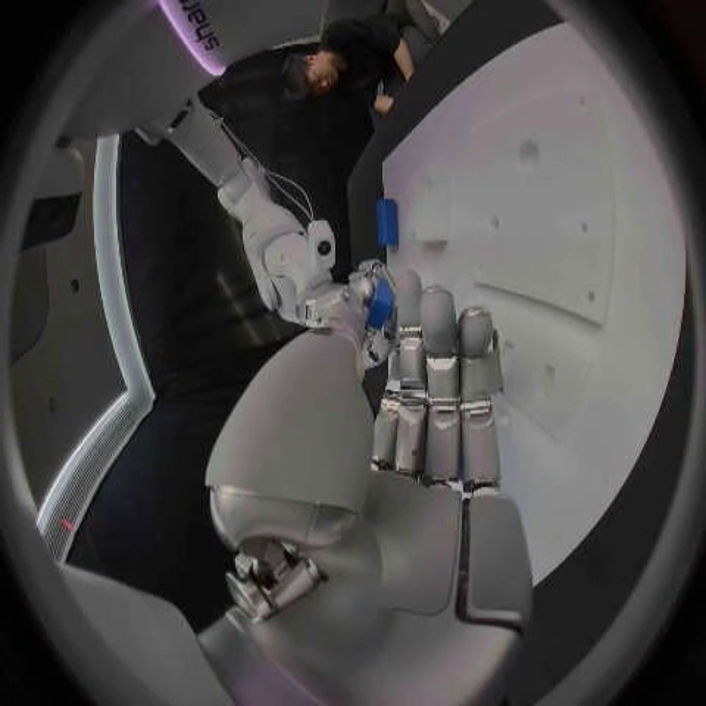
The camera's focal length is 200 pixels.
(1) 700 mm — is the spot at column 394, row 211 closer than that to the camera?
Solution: yes
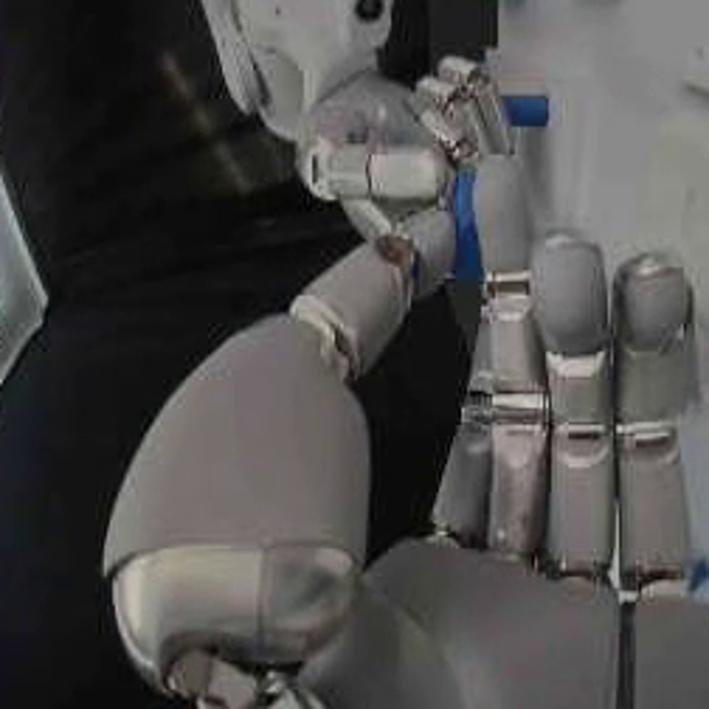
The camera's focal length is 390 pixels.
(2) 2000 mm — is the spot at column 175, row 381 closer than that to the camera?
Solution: yes
